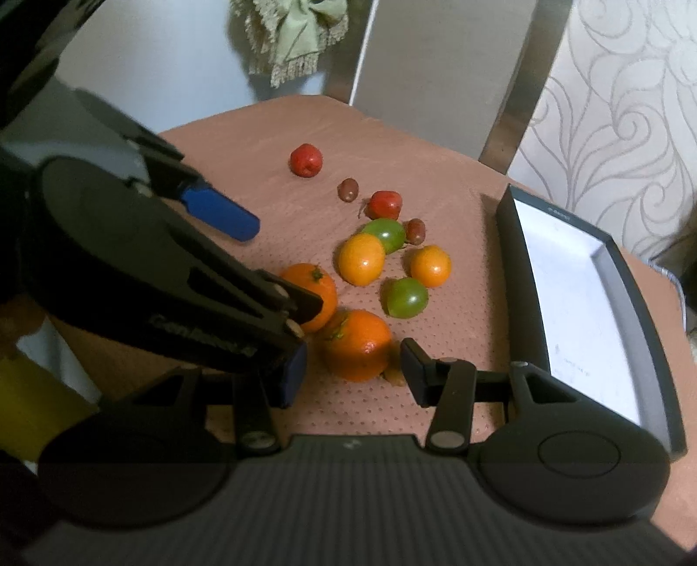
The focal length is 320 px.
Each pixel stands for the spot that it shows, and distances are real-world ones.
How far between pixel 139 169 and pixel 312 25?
1.766 ft

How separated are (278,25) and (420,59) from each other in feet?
0.84

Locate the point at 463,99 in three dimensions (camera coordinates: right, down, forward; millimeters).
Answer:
(194, -298, 492)

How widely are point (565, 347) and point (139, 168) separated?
30.5cm

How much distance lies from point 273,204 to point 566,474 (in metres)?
0.28

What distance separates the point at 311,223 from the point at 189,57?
48.5cm

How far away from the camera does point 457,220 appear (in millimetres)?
327

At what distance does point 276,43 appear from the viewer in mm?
456

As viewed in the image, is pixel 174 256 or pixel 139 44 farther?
pixel 139 44

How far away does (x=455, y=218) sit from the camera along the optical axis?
328mm

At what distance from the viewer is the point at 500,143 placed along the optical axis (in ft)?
1.63

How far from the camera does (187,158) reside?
1.009 ft

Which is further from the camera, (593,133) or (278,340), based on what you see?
(593,133)

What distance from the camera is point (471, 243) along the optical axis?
0.30 metres

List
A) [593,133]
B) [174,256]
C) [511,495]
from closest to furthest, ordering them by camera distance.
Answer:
[511,495]
[174,256]
[593,133]

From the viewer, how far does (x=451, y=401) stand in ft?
0.24

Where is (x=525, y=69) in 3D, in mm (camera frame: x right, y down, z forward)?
(281, -326, 401)

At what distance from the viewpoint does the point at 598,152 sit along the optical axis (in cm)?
45.3

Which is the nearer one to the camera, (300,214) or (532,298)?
(532,298)

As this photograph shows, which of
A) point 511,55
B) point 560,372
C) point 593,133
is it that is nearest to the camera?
point 560,372

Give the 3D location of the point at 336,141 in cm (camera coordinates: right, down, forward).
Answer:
(-2.2, -17.0, 41.3)

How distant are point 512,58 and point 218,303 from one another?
1.869 ft

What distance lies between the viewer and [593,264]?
13.22 inches
